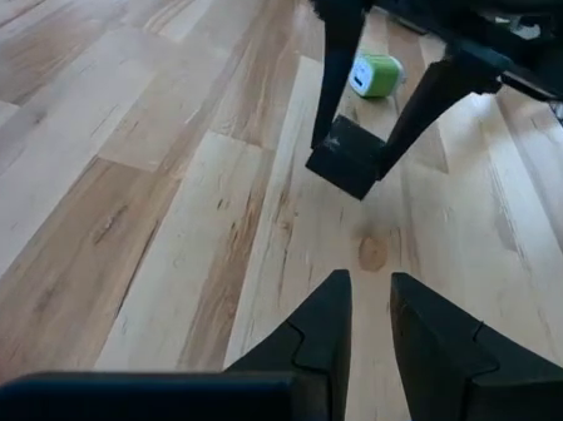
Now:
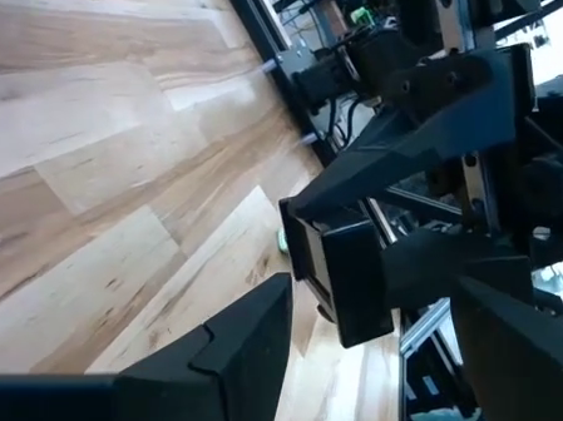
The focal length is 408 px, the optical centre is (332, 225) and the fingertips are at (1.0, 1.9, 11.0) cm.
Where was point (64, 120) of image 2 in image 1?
[94, 108]
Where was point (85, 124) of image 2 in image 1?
[113, 100]
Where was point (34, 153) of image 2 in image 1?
[89, 146]
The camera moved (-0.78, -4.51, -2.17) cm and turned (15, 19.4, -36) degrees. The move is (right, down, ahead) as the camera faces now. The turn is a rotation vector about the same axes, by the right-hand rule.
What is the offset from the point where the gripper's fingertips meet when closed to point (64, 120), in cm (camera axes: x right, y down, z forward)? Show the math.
In image 1: (94, 108)
Lens distortion: small
Without the rotation = (94, 108) rotated by (-15, -19.4, 36) degrees = (17, 18)
Shift in y = 18 − 120 = -102 px
Pixels from centre = 18 − 225 = -207 px
Depth = (focal length × move down − pixels from centre × move ahead) ÷ shift = (408 × (-4.51) − (-207) × (-2.17)) ÷ (-102) = (-1840.08 − 449.19) ÷ (-102) = -2289.27 ÷ (-102) = 22.4 cm
Right of the camera ≈ -14.9 cm
Down from the camera ≈ -5.8 cm
Offset = (right, down, depth) − fingertips = (-14.9, -5.8, 22.4) − (1.0, 1.9, 11.0) = (-15.9, -7.7, 11.4) cm
Would closing now pinch that exact spot? no
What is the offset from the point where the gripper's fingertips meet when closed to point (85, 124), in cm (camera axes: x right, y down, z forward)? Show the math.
In image 1: (113, 100)
Lens distortion: small
Without the rotation = (113, 100) rotated by (-15, -19.4, 36) degrees = (44, 28)
Shift in y = 28 − 124 = -96 px
Pixels from centre = 28 − 225 = -197 px
Depth = (focal length × move down − pixels from centre × move ahead) ÷ shift = (408 × (-4.51) − (-197) × (-2.17)) ÷ (-96) = (-1840.08 − 427.49) ÷ (-96) = -2267.57 ÷ (-96) = 23.6 cm
Right of the camera = (x − centre x) × depth ÷ focal length = (85 − 332) × 23.6 ÷ 408 = -14.3 cm
Down from the camera = (y − centre y) × depth ÷ focal length = (124 − 225) × 23.6 ÷ 408 = -5.8 cm
Offset = (right, down, depth) − fingertips = (-14.3, -5.8, 23.6) − (1.0, 1.9, 11.0) = (-15.3, -7.7, 12.6) cm
Would closing now pinch that exact spot? no
